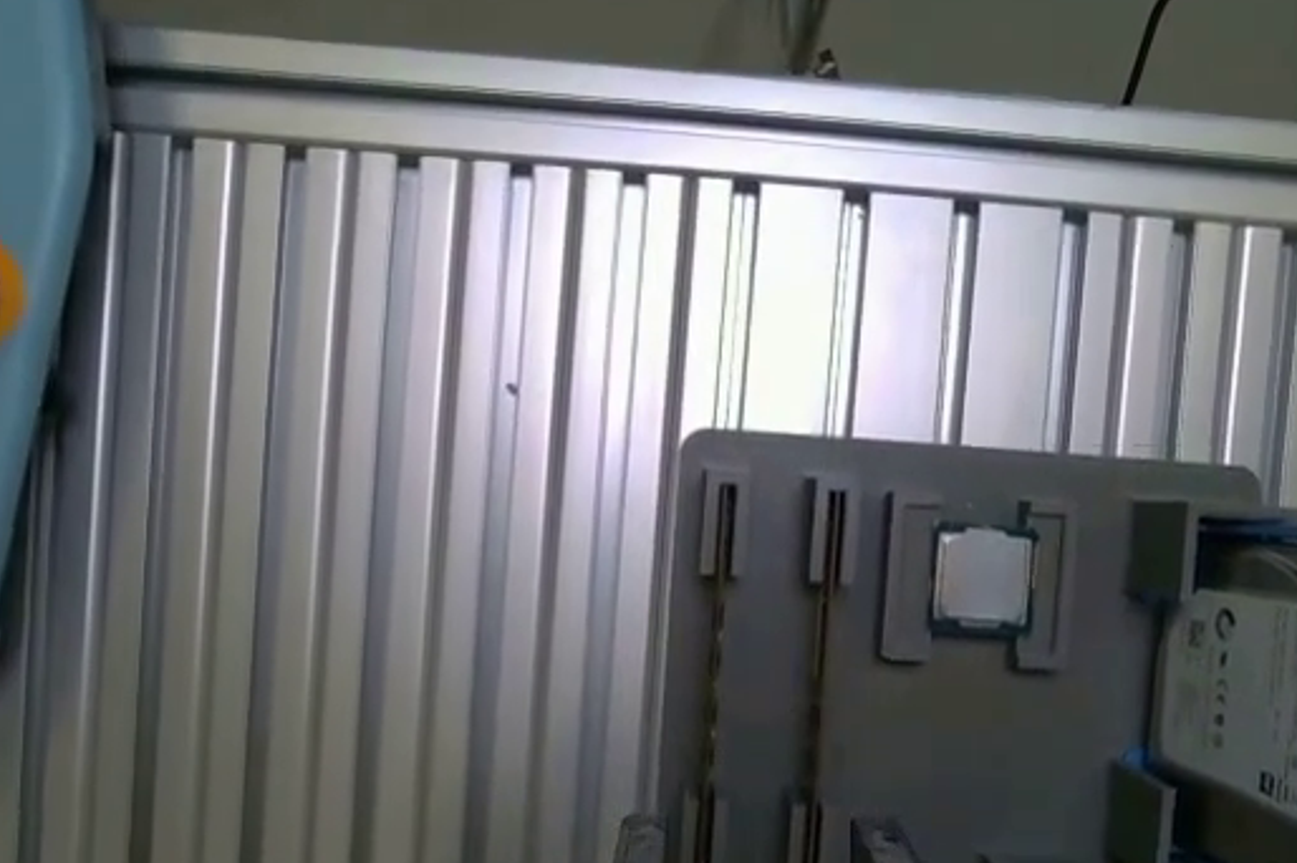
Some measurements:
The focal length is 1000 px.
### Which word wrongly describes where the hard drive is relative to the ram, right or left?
Left.

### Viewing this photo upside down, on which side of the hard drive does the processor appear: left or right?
Right.

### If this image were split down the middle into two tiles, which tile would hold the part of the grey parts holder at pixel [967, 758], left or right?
Right.

